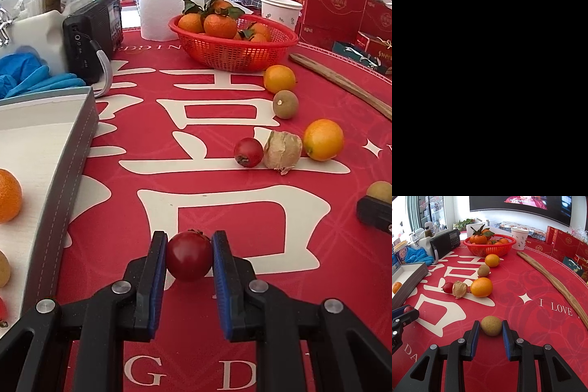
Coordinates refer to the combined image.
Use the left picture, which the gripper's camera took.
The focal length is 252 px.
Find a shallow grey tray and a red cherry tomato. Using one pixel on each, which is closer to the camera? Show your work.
Shallow grey tray: pixel (63, 192), depth ≈ 13.8 cm
Red cherry tomato: pixel (189, 255), depth ≈ 10.7 cm
Comparison: 10.7 < 13.8
Answer: red cherry tomato
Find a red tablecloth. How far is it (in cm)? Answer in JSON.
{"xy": [354, 118], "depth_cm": 23.6}
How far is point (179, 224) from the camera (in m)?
0.15
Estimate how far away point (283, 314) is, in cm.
6.5
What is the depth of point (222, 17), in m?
0.25
